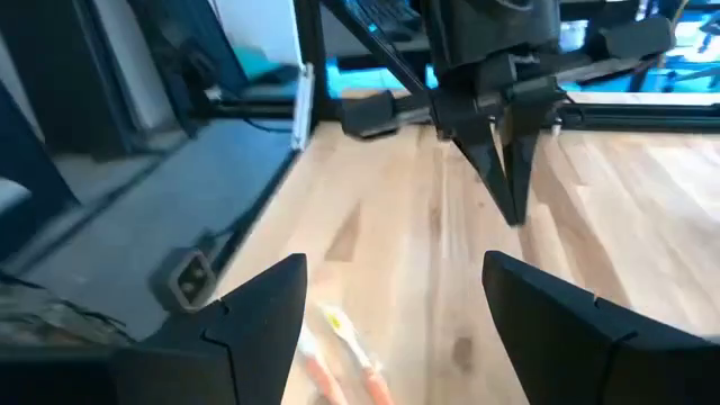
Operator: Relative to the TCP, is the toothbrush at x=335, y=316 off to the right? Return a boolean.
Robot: false
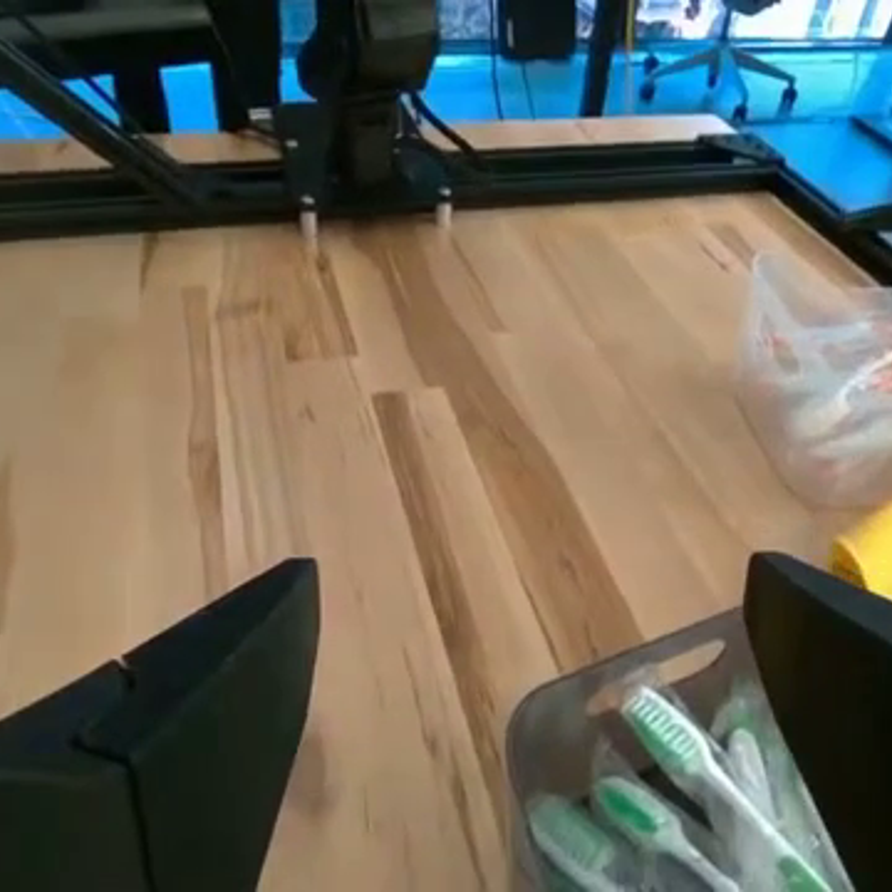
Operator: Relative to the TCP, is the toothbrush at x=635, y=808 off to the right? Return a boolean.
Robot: true
